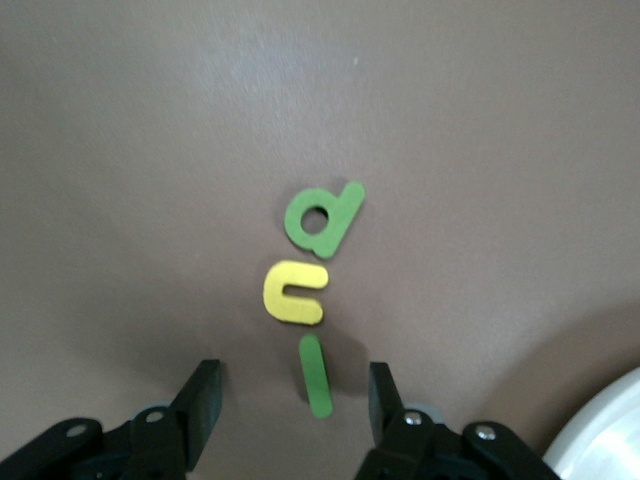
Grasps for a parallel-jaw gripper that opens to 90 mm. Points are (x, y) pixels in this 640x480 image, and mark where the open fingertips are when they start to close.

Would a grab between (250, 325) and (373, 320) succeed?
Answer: No

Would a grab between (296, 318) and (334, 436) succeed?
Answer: No

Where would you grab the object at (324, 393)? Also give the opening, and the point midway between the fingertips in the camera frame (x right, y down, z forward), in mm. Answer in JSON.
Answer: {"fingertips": [[276, 376], [352, 367]], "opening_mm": 31, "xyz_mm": [-3, 53, 157]}

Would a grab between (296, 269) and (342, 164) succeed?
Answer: No

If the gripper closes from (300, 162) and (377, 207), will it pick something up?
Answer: Yes

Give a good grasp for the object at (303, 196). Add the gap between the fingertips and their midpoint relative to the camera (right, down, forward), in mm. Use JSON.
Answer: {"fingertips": [[269, 182], [371, 239]], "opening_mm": 47, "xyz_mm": [-1, -12, 156]}

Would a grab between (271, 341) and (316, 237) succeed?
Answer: No

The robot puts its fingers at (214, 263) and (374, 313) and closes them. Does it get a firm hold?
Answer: Yes

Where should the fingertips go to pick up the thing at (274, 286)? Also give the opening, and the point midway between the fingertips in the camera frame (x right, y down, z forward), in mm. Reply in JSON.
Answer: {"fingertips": [[238, 279], [349, 299]], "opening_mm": 46, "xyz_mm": [-11, 19, 156]}

